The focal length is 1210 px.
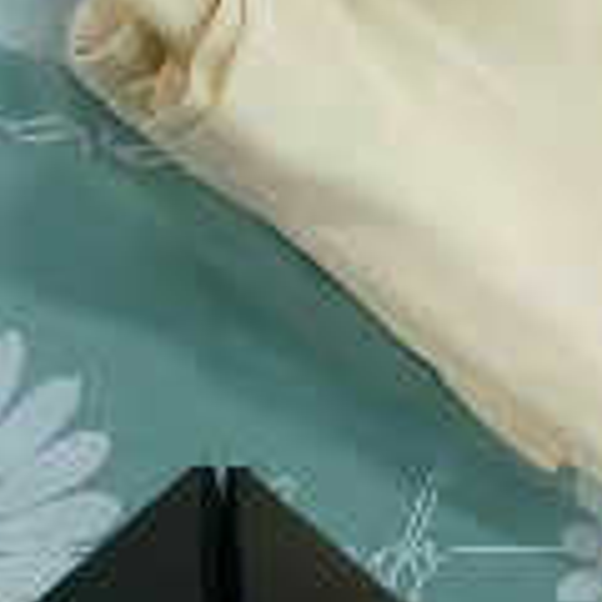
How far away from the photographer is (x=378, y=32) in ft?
1.164

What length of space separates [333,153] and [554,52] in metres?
0.105

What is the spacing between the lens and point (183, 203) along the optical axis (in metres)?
0.352

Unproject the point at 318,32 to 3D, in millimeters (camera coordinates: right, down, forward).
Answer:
(5, -75, 339)

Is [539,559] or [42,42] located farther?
[539,559]

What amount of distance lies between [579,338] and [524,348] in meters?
0.023

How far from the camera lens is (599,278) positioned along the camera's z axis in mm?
409

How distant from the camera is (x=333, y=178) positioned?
33.4 cm

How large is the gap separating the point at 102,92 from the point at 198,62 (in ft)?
0.112

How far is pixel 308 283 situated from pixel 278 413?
0.042 m

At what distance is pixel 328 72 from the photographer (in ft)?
1.107

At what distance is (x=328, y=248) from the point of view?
1.158ft

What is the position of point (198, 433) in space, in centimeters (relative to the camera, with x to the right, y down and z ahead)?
(-3.1, 4.0, 35.7)

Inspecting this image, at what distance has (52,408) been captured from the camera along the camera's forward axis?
0.327 m

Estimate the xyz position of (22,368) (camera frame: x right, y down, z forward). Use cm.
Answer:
(-7.5, 1.8, 32.2)

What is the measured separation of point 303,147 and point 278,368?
0.079 meters

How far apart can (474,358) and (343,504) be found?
0.210ft

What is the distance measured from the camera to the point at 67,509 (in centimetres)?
33.1

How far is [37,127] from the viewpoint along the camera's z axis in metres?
0.322
